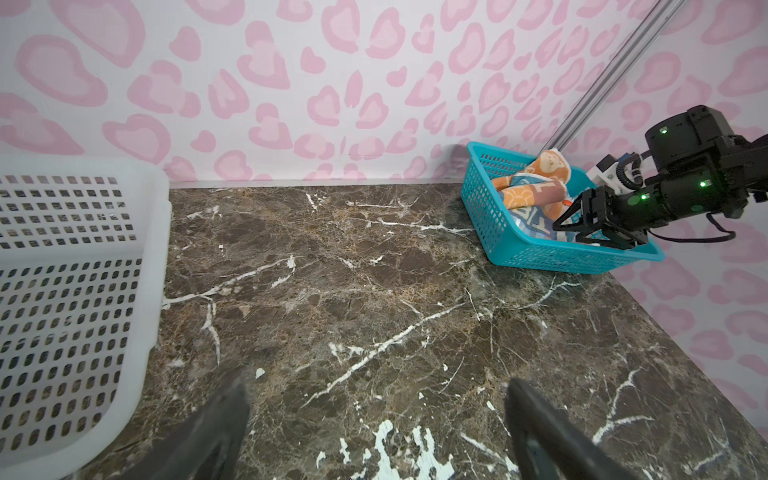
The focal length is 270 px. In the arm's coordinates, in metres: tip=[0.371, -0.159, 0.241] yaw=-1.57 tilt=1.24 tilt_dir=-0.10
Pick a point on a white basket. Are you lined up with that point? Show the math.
White basket: pixel (84, 212)
Where the gripper would land if lowered straight down: (303, 469)
Error right in the picture ≈ -0.272 m
Error up in the picture ≈ 0.195 m
Picture right, in the arm's axes = (cos(yaw), sin(yaw)) = (cos(-1.57), sin(-1.57)) = (0.001, -1.000)
Picture up, in the arm's axes = (-sin(yaw), cos(yaw)) = (1.000, 0.001)
Move = error right × picture right + error up × picture up = -0.272 × (0.001, -1.000) + 0.195 × (1.000, 0.001) = (0.195, 0.272) m
Target = tip + move = (0.371, -0.159) + (0.195, 0.272) = (0.566, 0.113) m
Distance to move = √(0.195² + 0.272²) = 0.335 m
Lined up (within 0.02 m)? 0.335 ≥ 0.02, so no
